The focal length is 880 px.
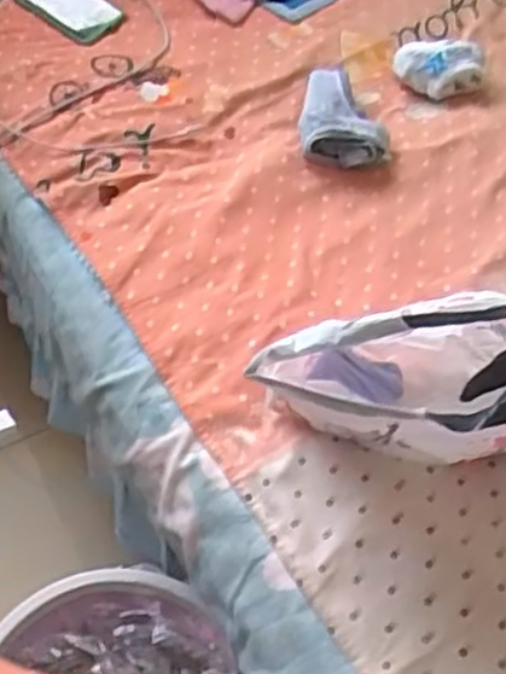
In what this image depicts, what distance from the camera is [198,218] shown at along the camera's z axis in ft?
2.669

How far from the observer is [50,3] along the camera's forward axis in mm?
1018

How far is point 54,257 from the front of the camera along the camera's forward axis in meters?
0.828

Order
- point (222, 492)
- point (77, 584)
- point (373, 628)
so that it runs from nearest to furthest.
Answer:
point (373, 628) < point (222, 492) < point (77, 584)

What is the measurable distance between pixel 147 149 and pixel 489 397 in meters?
0.486

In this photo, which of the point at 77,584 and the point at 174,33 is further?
the point at 174,33

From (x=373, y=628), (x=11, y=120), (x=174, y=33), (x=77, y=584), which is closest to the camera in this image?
(x=373, y=628)

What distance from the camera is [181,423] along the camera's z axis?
0.707 meters

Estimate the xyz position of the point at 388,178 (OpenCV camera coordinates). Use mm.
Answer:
(133, -157, 872)

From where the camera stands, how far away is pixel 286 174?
2.831 ft

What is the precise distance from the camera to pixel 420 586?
616 mm

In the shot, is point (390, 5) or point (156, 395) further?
point (390, 5)

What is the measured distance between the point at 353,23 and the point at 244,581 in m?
0.683

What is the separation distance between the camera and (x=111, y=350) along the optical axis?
29.93 inches

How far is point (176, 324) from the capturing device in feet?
2.464

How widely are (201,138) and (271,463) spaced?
1.304 ft

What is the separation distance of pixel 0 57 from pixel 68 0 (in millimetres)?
132

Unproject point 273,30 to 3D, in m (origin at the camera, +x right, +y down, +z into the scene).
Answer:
(0.025, -0.367, 1.041)

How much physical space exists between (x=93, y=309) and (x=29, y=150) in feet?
0.709

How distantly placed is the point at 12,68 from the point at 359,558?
0.647 meters

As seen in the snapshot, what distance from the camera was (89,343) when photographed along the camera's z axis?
767 mm

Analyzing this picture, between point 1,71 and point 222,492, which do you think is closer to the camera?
point 222,492

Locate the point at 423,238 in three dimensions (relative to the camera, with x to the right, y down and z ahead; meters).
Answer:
(0.160, -0.093, 0.839)
